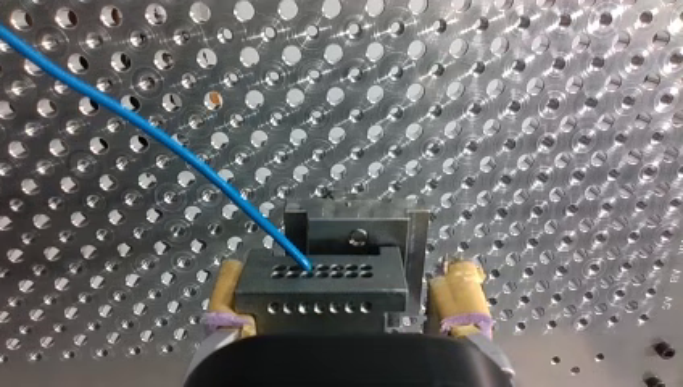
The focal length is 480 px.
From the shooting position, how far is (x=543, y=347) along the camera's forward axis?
326 millimetres

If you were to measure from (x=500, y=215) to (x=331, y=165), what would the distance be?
10.5 cm

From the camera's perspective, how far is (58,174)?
25.4 centimetres

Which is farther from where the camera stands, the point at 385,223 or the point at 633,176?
the point at 633,176

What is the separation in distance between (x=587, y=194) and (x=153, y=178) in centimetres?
24.5

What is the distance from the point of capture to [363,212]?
0.510 ft

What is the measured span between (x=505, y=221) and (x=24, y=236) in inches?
10.65

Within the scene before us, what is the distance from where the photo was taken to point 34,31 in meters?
0.228

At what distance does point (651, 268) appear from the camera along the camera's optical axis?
305 millimetres

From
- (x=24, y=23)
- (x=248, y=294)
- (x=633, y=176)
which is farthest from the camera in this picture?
(x=633, y=176)

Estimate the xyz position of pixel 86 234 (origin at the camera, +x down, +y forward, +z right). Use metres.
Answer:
(0.015, 0.266, -0.140)

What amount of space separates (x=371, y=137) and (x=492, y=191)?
3.04 inches

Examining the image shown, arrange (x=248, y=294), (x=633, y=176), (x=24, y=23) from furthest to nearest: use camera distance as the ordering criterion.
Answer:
(x=633, y=176) → (x=24, y=23) → (x=248, y=294)

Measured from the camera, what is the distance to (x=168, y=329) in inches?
11.53

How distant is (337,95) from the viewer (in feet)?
0.823

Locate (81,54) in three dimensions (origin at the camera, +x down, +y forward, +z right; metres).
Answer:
(-0.074, 0.235, -0.126)

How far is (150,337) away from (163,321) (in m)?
0.014

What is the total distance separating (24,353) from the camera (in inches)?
11.51

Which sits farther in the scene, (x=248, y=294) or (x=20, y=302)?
(x=20, y=302)

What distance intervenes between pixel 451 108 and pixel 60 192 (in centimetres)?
21.1

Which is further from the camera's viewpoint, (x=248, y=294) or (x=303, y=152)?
(x=303, y=152)

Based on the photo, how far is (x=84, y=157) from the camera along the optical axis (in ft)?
0.829

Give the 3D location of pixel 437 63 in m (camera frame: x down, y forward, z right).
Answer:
(-0.073, 0.246, 0.048)
